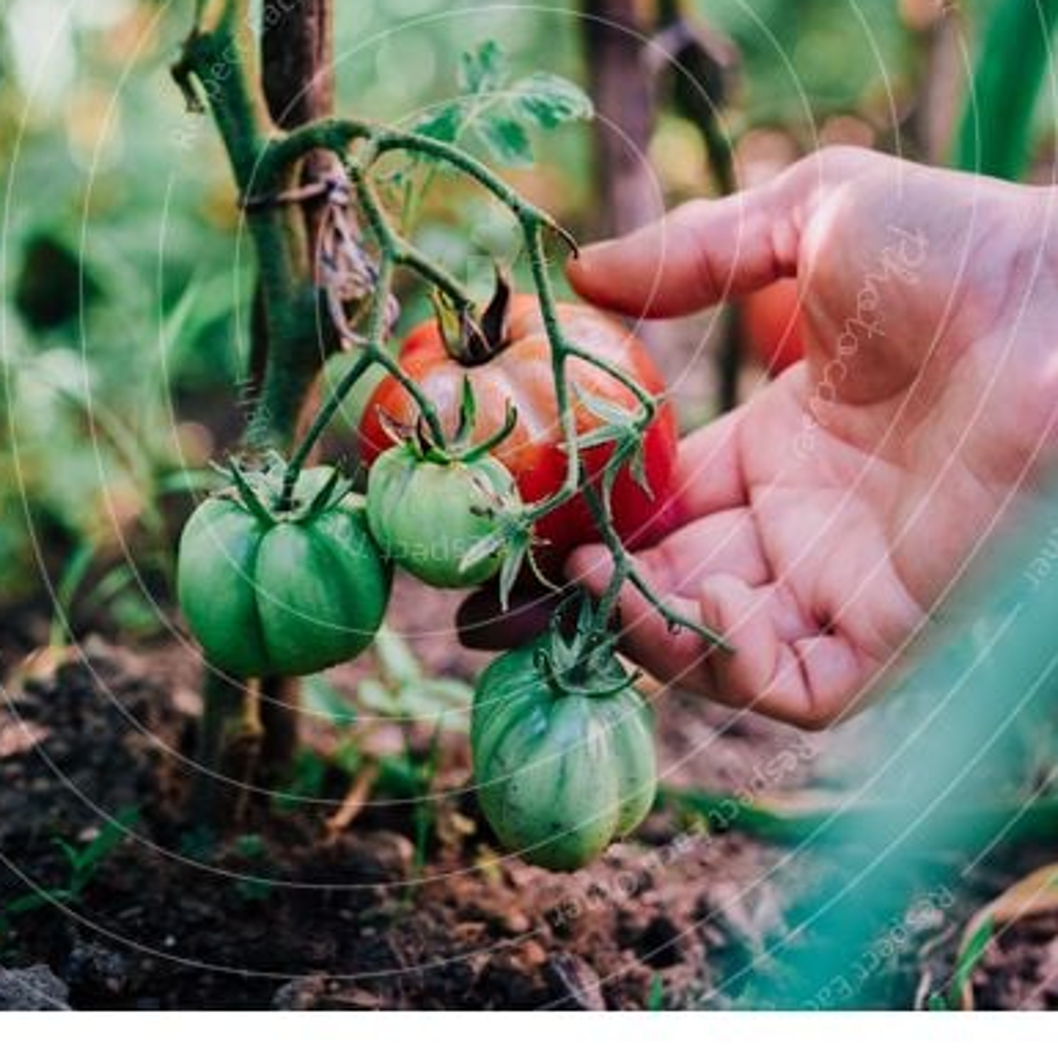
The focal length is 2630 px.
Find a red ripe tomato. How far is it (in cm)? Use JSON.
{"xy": [537, 413], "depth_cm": 62.9}
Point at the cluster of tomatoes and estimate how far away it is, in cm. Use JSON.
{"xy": [463, 534], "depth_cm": 59.1}
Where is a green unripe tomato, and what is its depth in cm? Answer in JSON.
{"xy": [559, 762], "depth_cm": 60.0}
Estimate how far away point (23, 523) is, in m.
0.933
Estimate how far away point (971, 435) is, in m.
0.720
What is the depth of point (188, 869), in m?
0.727
